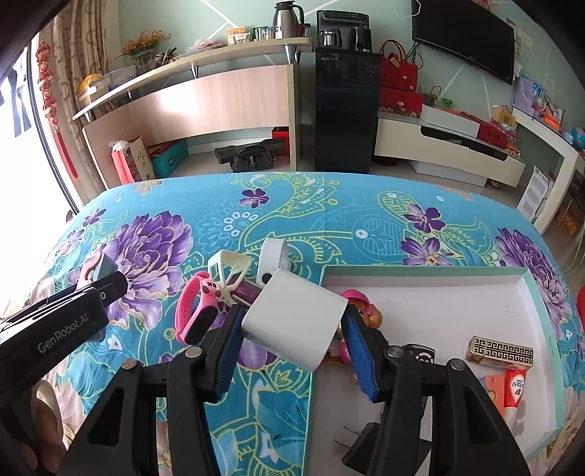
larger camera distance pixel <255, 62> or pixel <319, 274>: pixel <255, 62>
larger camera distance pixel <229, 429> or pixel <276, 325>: pixel <229, 429>
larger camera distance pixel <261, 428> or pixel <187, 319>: pixel <187, 319>
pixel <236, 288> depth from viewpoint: 8 inches
